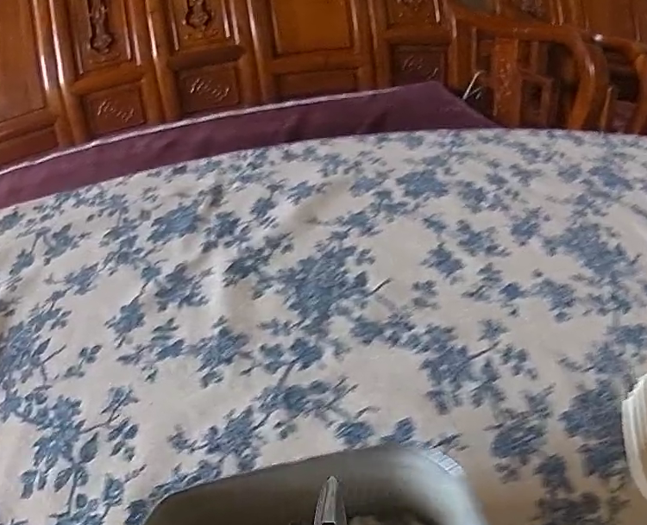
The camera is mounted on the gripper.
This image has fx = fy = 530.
- the surface at <614, 46> depth (from camera) (cm): 77.9
- the surface at <127, 101> compared to the surface at <392, 489>, nearer: surface at <392, 489>
- distance to the surface at <537, 53> minus distance to the surface at <251, 206> (cm): 36.2
- excess range of the surface at <251, 18> relative to the surface at <191, 165> (cm): 53.0
- spatial distance the surface at <392, 489> to the surface at <251, 18> (cm): 115.6
